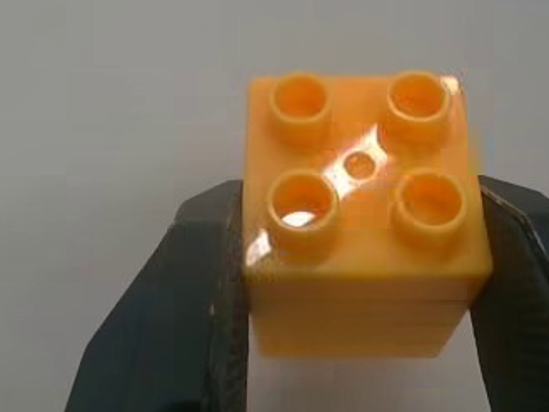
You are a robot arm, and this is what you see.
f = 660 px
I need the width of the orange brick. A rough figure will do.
Close to 31 millimeters.

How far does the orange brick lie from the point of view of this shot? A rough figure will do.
Roughly 85 millimeters from the viewpoint.

